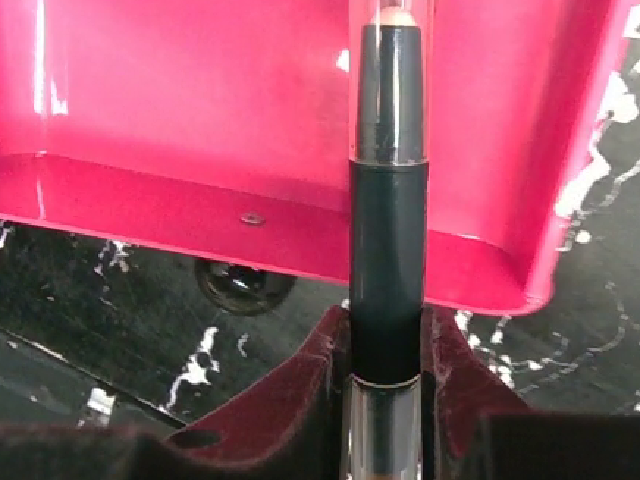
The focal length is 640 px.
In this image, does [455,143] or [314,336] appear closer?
[314,336]

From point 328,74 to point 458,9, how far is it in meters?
0.043

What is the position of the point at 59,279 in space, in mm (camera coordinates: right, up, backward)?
(-91, -14, -242)

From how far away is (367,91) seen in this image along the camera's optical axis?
122 millimetres

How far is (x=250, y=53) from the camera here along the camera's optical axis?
0.196 meters

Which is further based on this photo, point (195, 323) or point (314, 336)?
point (195, 323)

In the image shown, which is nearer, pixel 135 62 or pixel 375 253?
pixel 375 253

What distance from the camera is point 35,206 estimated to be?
0.637 ft

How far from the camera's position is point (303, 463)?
68mm

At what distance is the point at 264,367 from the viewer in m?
0.241

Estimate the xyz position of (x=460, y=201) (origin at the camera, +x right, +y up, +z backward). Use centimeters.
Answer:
(4.5, 1.2, -20.0)

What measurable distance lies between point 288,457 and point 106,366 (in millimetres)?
205

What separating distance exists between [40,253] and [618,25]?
0.659 ft

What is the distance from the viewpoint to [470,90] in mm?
187

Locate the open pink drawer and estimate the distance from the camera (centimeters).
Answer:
[166,63], 20.2 centimeters

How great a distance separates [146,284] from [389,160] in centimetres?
13.9

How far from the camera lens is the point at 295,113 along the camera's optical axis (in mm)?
200

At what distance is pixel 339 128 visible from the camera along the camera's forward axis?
19.9cm
